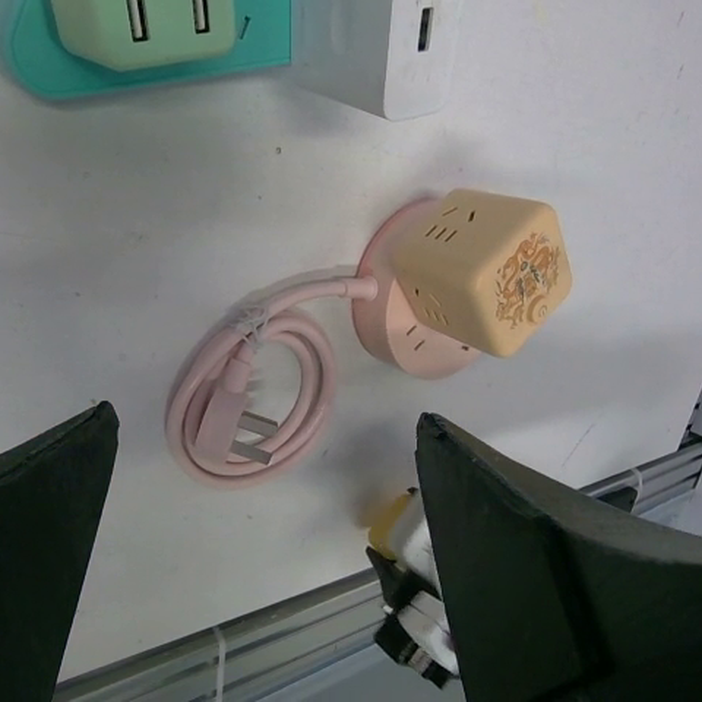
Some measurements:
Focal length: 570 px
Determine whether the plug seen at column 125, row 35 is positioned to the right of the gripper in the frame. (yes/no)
no
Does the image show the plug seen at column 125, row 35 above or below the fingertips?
above
